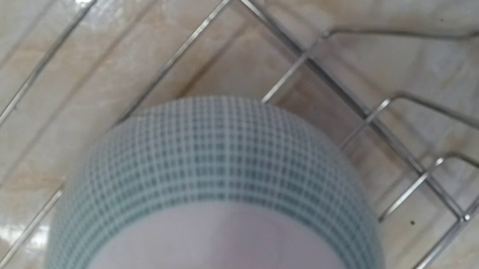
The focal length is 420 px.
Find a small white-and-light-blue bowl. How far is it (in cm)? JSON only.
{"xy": [213, 212], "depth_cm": 9.0}
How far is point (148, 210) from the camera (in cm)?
9.2
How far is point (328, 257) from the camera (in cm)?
9.4
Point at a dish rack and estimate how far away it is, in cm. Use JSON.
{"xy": [372, 121], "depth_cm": 16.1}
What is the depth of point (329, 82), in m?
0.157
